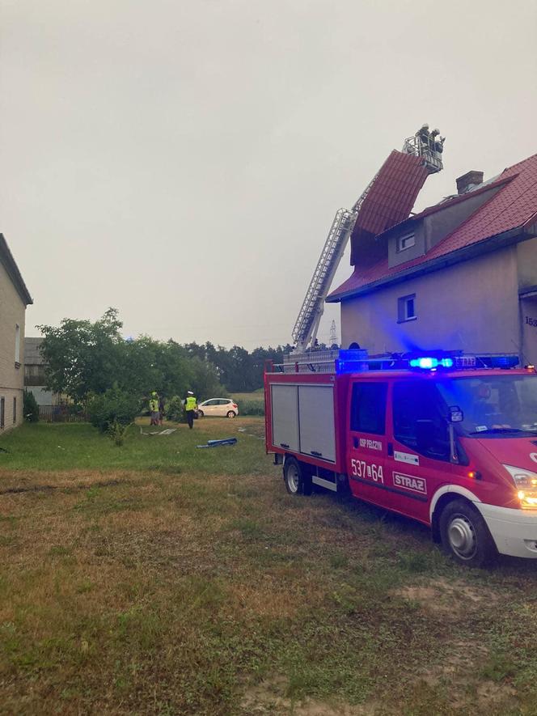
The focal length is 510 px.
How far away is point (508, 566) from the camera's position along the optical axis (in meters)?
5.12

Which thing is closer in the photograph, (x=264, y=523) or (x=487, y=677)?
(x=487, y=677)

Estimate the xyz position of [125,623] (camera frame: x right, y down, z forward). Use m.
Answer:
(-1.12, 2.08, 4.00)

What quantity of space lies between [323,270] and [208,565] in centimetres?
1603

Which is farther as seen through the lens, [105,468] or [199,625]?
[105,468]

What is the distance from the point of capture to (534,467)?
4859mm

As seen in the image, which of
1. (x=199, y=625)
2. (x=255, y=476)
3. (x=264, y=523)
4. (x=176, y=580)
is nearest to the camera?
(x=199, y=625)

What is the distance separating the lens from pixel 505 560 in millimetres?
5246

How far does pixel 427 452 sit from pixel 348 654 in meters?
2.63

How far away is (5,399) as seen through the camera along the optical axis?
2095cm

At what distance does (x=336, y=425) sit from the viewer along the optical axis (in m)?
7.44

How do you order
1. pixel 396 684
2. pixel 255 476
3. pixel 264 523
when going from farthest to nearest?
pixel 255 476, pixel 264 523, pixel 396 684

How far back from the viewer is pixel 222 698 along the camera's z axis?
3098 mm

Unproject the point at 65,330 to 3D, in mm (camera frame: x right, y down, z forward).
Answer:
(-10938, -1479, 27438)

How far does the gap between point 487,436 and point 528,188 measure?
10.7m

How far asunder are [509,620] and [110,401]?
19.1 m

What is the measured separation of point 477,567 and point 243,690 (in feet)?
9.47

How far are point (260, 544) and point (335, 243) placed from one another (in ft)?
51.2

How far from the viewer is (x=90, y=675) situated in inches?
130

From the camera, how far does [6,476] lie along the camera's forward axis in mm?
10836

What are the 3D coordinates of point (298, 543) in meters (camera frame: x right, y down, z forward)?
(0.36, 2.23, 6.14)

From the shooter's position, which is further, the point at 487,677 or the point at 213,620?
the point at 213,620

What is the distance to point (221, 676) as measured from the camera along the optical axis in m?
3.32
